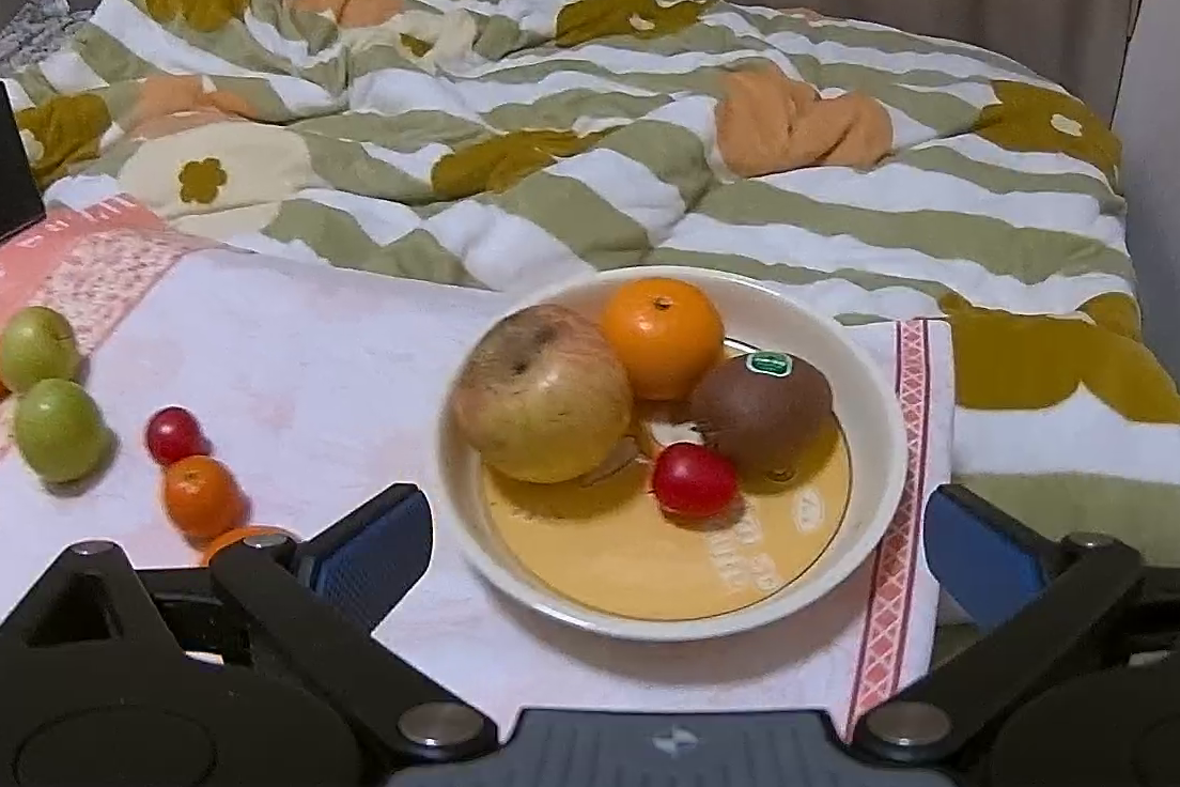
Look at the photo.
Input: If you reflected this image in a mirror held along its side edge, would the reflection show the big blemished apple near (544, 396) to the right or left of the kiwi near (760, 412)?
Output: right
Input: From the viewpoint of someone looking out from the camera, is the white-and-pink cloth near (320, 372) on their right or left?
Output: left
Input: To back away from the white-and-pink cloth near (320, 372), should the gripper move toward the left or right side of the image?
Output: right
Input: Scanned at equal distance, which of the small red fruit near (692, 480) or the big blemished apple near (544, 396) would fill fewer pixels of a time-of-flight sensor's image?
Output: the small red fruit
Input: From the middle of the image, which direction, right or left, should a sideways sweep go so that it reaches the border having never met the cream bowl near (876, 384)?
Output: left
